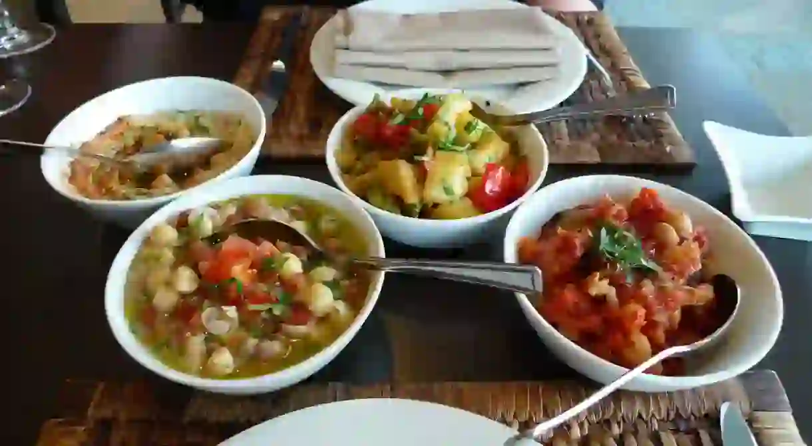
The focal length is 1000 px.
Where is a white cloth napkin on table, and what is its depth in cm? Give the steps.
Pixel: (445, 47)
Endpoints: (336, 47), (557, 48)
Span in the image = sqrt((557 - 336)^2 + (48 - 47)^2) = 221 px
True span ≈ 18.1 cm
Distance from the camera = focal length * true span / span in the image = 1000 * 18.1 / 221 = 81.9 cm
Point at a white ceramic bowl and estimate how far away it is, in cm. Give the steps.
Pixel: (214, 197)
Endpoints: (114, 331), (373, 224)
Span in the image = sqrt((373 - 114)^2 + (331 - 224)^2) = 280 px
True span ≈ 17.3 cm
Distance from the camera = focal length * true span / span in the image = 1000 * 17.3 / 280 = 61.8 cm
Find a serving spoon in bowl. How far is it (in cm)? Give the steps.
Pixel: (409, 266)
Endpoints: (207, 238), (541, 284)
Span in the image = sqrt((541 - 207)^2 + (284 - 238)^2) = 337 px
True span ≈ 20.6 cm
Distance from the camera = focal length * true span / span in the image = 1000 * 20.6 / 337 = 61.1 cm
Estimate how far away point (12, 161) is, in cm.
76.1
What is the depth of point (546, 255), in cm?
61.5
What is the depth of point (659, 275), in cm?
60.0
